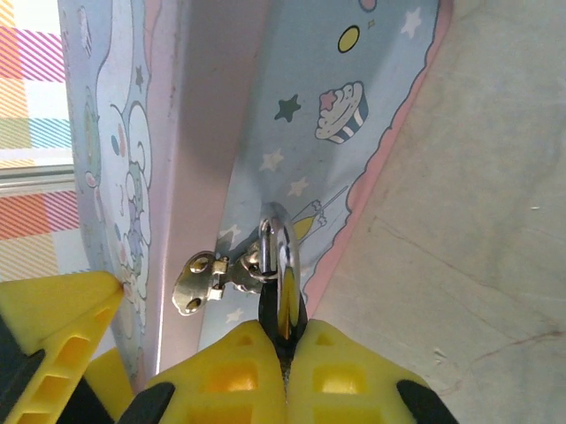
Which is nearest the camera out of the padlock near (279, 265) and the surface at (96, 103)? padlock near (279, 265)
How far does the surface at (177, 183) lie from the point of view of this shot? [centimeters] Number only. 7
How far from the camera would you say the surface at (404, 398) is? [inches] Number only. 2
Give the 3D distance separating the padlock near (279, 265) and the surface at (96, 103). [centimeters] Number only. 8
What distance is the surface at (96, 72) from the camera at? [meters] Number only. 0.10
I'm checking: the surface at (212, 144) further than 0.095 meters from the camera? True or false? False.
